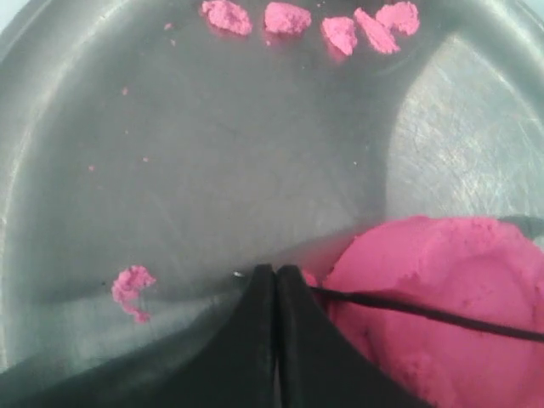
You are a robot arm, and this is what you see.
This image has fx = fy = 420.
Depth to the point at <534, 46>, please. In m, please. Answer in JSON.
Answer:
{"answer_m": 0.193}
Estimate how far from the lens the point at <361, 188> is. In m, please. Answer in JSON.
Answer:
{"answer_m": 0.154}
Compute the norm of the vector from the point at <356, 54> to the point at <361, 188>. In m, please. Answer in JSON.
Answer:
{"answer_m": 0.056}
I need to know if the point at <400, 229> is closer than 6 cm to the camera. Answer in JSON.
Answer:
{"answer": false}
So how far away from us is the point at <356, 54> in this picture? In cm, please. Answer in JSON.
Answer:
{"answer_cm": 17.0}
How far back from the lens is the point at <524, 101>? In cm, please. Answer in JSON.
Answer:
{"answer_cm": 19.4}
